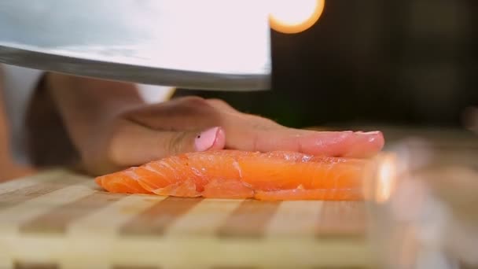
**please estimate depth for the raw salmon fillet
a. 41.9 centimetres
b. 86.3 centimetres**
a

